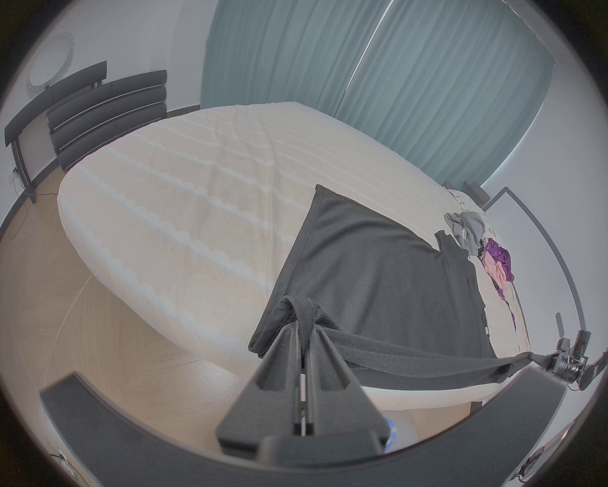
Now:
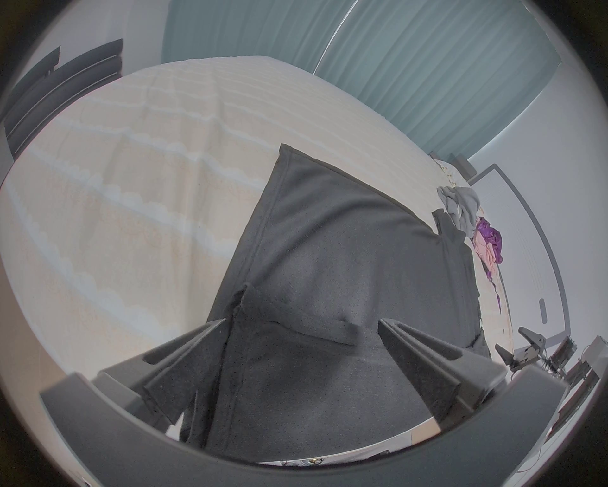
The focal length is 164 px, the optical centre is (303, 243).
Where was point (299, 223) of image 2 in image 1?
[329, 231]
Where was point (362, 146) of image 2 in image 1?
[374, 183]
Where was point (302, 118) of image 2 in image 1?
[329, 163]
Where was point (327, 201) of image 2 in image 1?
[346, 220]
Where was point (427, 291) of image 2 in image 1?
[422, 286]
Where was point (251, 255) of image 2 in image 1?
[303, 244]
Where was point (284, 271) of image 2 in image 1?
[321, 254]
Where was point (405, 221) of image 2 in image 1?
[405, 237]
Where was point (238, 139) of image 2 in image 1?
[290, 180]
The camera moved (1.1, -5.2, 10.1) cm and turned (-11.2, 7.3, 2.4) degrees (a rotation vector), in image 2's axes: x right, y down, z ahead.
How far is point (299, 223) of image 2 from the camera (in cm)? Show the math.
Match in image 1: (329, 231)
Lens distortion: small
Without the rotation = (329, 231) rotated by (11.2, -7.3, -2.4) degrees = (307, 198)
Parallax in y = 198 − 223 = -25 px
Pixels from centre = 198 − 243 = -45 px
Depth = (focal length × move down − pixels from centre × move ahead) ÷ parallax = (164 × (-5.2) − (-45) × 10.1) ÷ (-25) = (-852.8 − (-454.5)) ÷ (-25) = -398.3 ÷ (-25) = 15.9 cm
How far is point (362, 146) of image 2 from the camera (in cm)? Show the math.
Match in image 1: (374, 183)
Lens distortion: too large to triangulate
Estimated depth ≈ 33.6 cm
